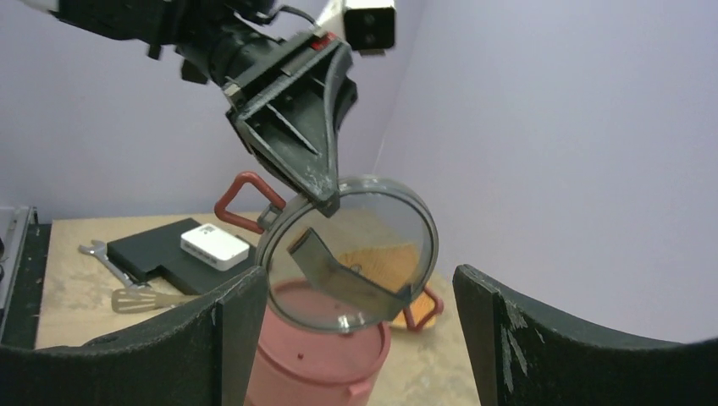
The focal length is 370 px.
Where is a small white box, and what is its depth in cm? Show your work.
Position in the image: (216, 247)
Edge pixels: (186, 231), (241, 261)
Size in pixels = sqrt((241 - 186)^2 + (261 - 231)^2) = 63 px
Physical size: about 11.5 cm
Depth = focal length * physical size / size in pixels = 370 * 11.5 / 63 = 67.5 cm
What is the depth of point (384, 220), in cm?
25.8
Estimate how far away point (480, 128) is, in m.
0.77
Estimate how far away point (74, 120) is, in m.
0.62
